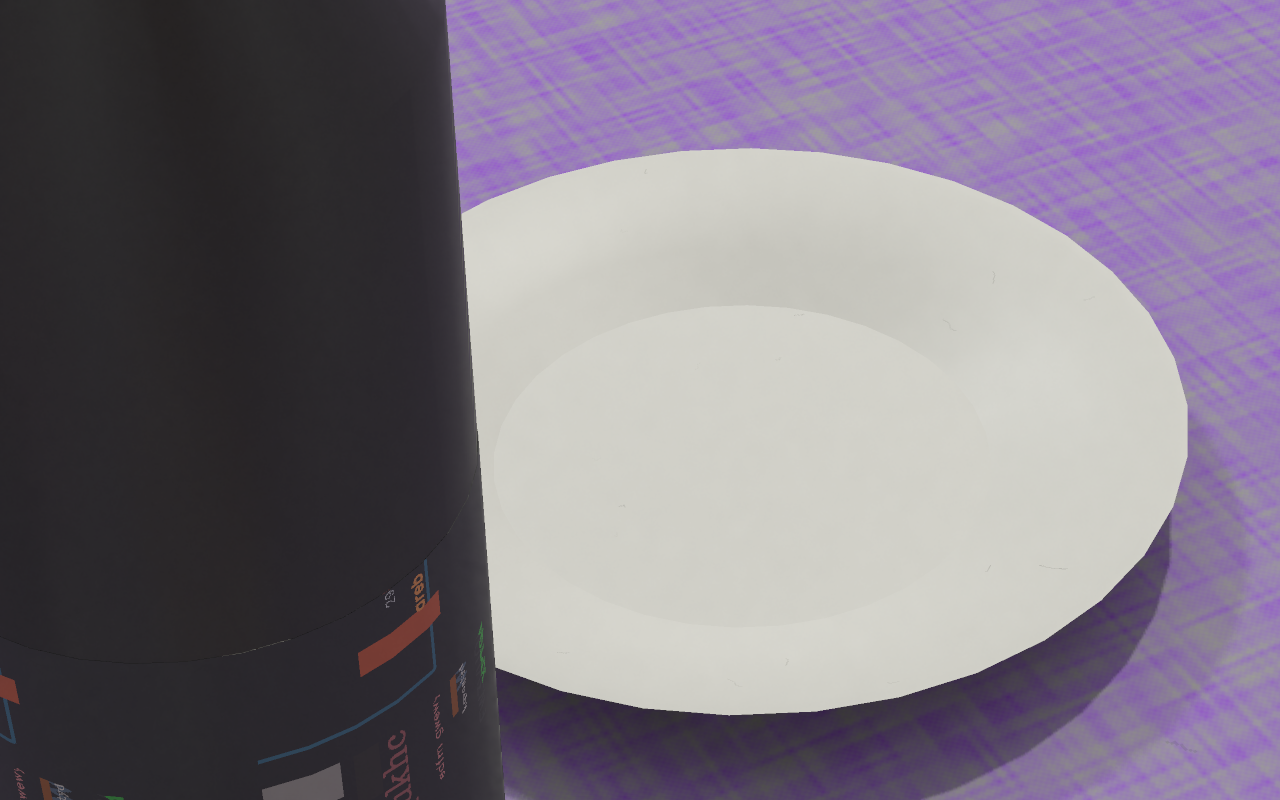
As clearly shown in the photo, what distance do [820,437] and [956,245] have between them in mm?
68

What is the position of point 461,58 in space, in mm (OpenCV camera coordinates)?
(-48, -92, 835)

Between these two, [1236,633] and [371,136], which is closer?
[371,136]

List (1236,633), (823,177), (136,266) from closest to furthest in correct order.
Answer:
(136,266), (1236,633), (823,177)

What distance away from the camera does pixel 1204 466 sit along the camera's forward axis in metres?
0.697

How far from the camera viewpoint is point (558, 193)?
2.468 feet

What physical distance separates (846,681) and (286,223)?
0.256m

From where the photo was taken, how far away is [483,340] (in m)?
0.723

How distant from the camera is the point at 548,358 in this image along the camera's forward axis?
726mm

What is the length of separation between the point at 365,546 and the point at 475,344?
289mm

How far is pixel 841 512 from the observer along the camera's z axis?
682 millimetres

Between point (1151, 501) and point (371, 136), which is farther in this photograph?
point (1151, 501)

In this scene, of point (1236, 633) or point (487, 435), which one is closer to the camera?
point (1236, 633)

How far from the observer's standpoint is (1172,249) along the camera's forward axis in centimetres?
76.1

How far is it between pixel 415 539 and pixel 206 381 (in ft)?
0.171

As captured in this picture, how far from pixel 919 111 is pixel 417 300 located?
0.406m

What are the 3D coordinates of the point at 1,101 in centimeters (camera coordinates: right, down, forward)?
(-7.9, -3.7, 38.2)

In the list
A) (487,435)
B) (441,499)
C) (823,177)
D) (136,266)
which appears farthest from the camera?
(823,177)

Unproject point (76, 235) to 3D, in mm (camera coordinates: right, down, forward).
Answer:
(-70, -20, 386)

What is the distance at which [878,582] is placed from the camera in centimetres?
66.4

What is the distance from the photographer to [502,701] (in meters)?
0.645

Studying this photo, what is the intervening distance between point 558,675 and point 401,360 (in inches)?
8.19

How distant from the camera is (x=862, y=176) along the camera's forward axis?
0.755 meters
